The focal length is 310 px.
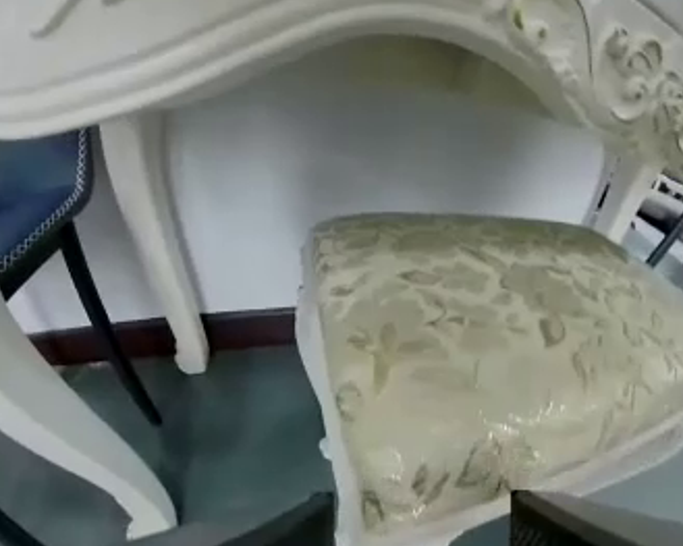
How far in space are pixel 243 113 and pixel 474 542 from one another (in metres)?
0.765

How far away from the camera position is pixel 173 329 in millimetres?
578

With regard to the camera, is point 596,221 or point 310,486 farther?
point 596,221

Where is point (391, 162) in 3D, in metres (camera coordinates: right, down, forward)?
(0.082, -0.196, 0.556)

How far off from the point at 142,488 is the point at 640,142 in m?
0.555

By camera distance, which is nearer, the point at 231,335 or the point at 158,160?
the point at 158,160

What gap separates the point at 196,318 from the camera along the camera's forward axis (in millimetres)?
593

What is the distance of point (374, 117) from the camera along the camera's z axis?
1.687ft

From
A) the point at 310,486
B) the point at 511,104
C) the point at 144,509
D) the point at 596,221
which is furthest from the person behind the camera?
the point at 596,221

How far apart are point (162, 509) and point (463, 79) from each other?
767mm

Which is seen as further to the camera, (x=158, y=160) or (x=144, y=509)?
(x=158, y=160)

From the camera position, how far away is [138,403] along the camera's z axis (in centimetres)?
51.3

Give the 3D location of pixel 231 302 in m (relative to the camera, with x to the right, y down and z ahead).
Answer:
(-0.229, 0.054, 0.659)

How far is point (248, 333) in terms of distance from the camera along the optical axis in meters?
0.685

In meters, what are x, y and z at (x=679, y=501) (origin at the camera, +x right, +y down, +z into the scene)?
(0.715, 0.457, 0.296)

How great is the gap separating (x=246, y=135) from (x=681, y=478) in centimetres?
113.9

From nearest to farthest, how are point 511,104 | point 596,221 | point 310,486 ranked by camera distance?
1. point 310,486
2. point 511,104
3. point 596,221

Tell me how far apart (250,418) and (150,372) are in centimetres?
27.7

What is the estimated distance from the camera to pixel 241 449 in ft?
1.622

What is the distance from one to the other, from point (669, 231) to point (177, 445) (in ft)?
3.993

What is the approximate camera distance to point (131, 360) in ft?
2.233

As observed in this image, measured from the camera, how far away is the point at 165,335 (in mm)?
660

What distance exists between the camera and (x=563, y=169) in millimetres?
568
